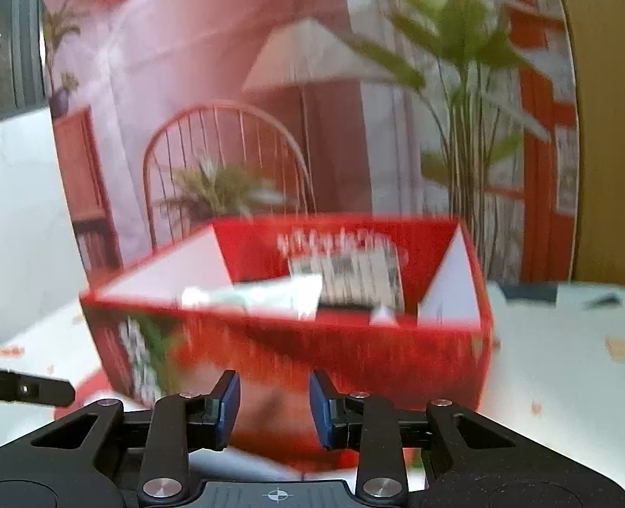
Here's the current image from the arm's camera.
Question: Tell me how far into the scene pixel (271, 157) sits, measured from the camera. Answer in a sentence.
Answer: Pixel (271, 157) has a depth from the camera of 27.9 inches.

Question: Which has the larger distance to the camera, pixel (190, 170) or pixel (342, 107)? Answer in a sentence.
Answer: Looking at pixel (190, 170) and pixel (342, 107), the one further back is pixel (190, 170).

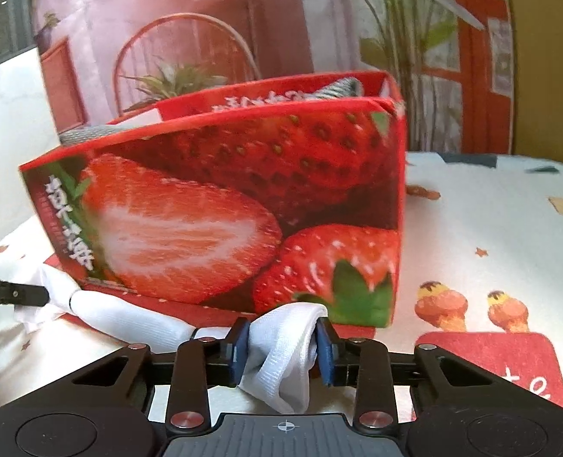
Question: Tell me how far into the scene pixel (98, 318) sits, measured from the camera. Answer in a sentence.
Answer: Pixel (98, 318) has a depth from the camera of 6.9 inches.

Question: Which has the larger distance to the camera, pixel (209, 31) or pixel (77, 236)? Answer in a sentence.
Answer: Looking at pixel (209, 31) and pixel (77, 236), the one further back is pixel (209, 31).

